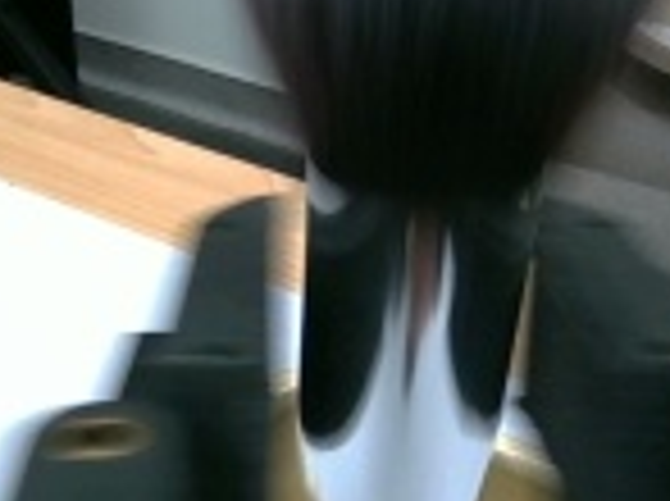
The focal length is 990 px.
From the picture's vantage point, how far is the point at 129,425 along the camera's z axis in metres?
0.070

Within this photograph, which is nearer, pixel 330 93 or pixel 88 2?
pixel 330 93

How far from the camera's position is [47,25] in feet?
5.287

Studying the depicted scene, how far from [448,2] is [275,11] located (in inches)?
0.55

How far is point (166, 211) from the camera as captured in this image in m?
0.449

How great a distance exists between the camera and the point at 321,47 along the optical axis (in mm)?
76

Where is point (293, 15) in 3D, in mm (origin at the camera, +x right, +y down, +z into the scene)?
(-3, -18, 76)

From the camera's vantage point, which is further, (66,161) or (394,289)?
(66,161)

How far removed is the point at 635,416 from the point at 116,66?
1816 millimetres

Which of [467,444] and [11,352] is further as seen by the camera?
[11,352]

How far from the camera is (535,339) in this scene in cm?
9.0

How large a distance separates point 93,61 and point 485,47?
184.2 cm

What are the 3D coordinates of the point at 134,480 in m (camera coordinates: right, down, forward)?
(-0.013, 0.015, 0.064)

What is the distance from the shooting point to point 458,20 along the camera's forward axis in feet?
0.236

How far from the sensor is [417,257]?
0.082 meters

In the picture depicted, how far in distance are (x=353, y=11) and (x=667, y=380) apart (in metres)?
0.036

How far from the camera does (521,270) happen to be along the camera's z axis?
0.088m
